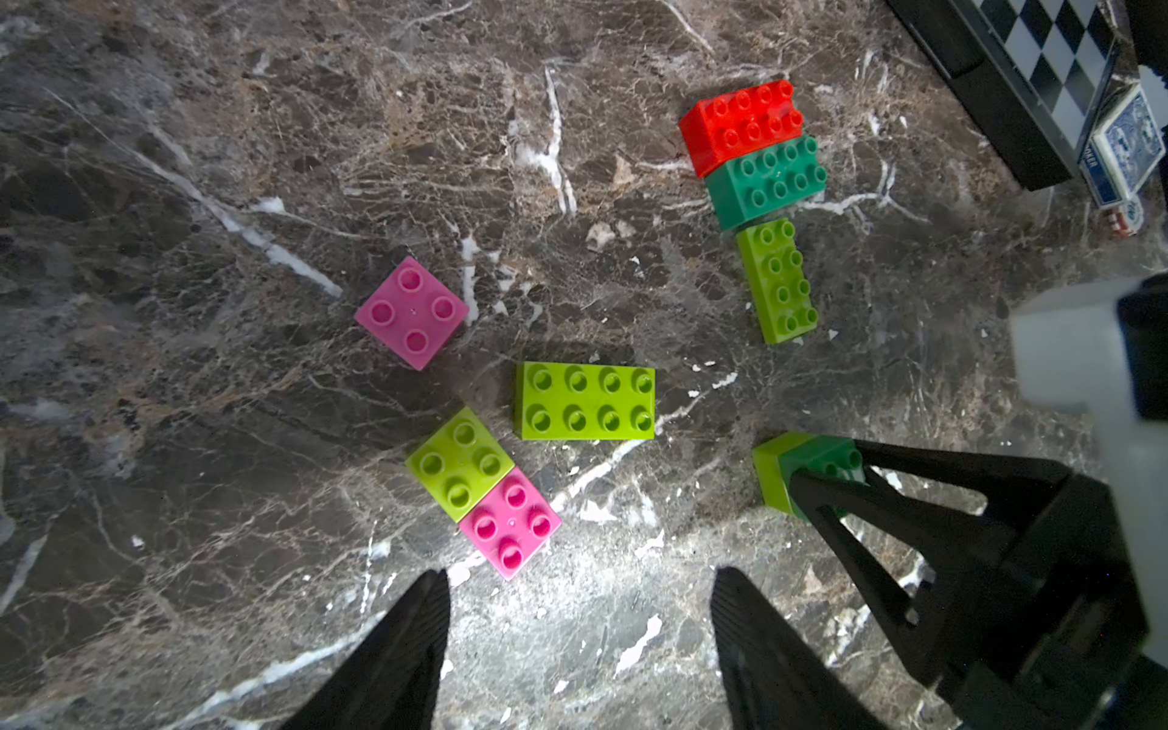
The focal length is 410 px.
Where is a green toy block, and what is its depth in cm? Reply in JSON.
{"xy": [573, 401], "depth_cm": 18.2}
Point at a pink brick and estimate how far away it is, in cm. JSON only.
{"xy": [411, 312], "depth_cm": 16.3}
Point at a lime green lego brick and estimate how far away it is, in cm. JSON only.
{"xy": [772, 260], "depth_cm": 23.2}
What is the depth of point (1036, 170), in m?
0.318
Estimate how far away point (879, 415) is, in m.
0.267
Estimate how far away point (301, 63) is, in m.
0.174
